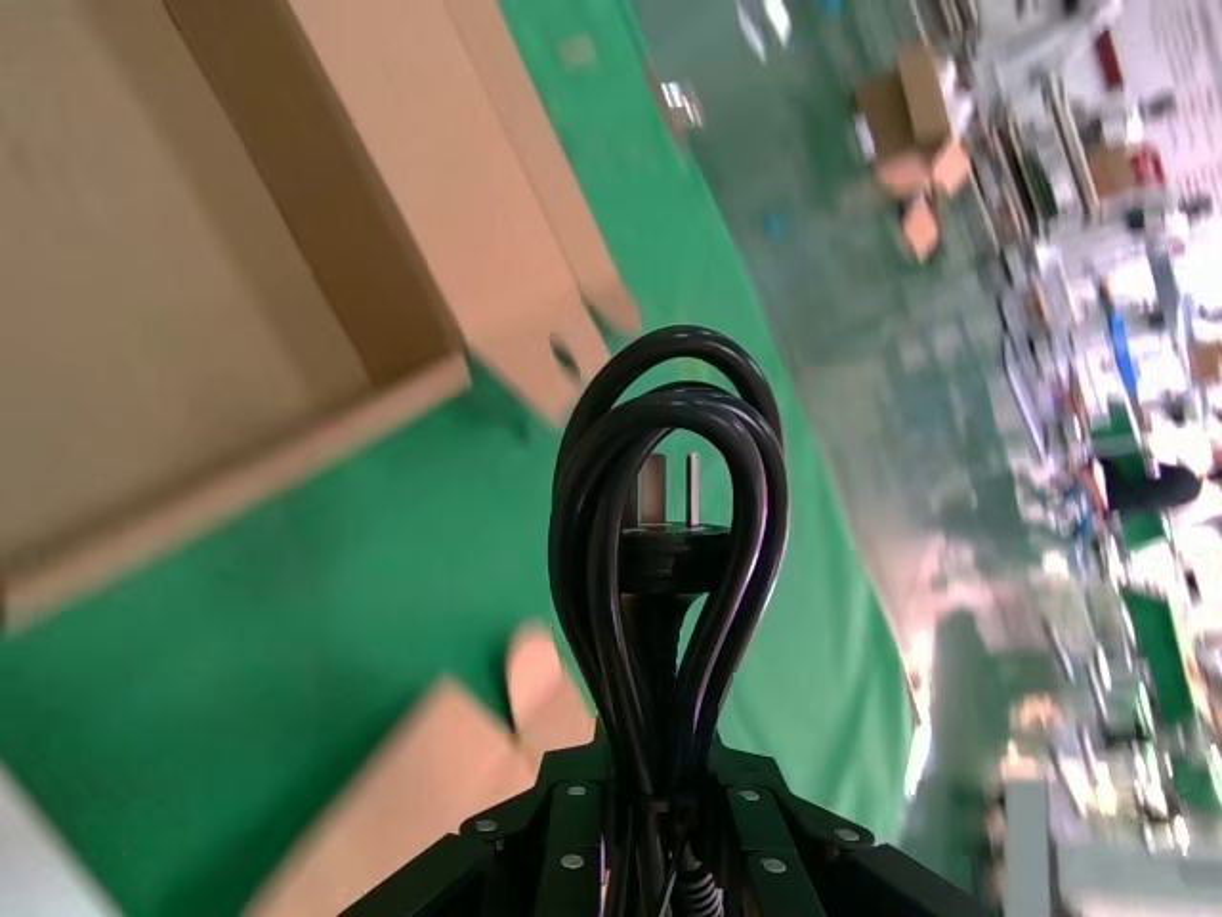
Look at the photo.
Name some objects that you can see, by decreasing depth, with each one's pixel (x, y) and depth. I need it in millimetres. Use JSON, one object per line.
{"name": "small brown cardboard box", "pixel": [1110, 167], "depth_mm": 5694}
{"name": "open cardboard box", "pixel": [913, 115], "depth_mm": 3578}
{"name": "open cardboard box", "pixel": [228, 272], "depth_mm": 282}

